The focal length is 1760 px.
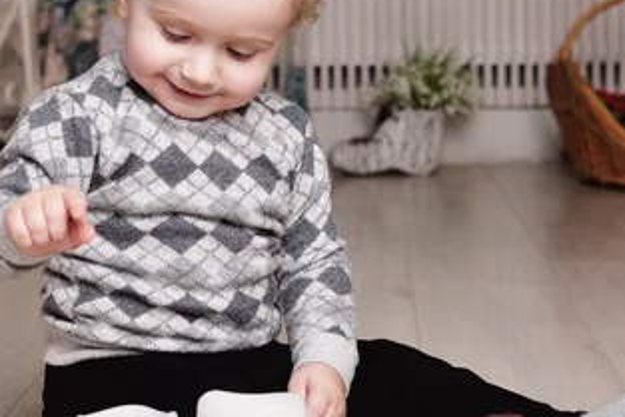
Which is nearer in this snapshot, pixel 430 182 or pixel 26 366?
pixel 26 366

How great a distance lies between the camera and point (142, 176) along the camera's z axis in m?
1.51

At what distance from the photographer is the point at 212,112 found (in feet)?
4.99

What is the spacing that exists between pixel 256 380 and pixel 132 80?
28cm

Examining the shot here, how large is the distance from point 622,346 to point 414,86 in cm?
227

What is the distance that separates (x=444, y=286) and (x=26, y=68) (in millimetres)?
1611

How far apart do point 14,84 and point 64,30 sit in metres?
0.21

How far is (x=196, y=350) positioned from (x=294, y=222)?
6.3 inches

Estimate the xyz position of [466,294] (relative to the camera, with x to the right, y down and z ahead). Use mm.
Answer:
(222, 124, 2563)

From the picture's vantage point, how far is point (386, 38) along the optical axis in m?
4.57

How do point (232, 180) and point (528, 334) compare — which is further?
point (528, 334)

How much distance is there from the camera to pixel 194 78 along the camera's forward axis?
1.44 m

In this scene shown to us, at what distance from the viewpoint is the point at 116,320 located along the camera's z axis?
1.51 meters

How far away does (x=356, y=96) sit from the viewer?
15.1 feet

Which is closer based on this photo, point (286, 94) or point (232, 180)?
point (232, 180)

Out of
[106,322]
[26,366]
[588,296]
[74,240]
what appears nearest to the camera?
[74,240]

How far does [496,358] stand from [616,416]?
0.66m

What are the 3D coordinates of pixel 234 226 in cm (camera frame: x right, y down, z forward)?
(-7, 2, 155)

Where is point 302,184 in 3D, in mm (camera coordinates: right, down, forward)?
(-9, -22, 1606)

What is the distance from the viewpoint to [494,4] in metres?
4.54

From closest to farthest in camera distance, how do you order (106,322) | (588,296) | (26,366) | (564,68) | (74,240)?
(74,240), (106,322), (26,366), (588,296), (564,68)

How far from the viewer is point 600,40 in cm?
452

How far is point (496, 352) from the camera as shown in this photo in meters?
2.13
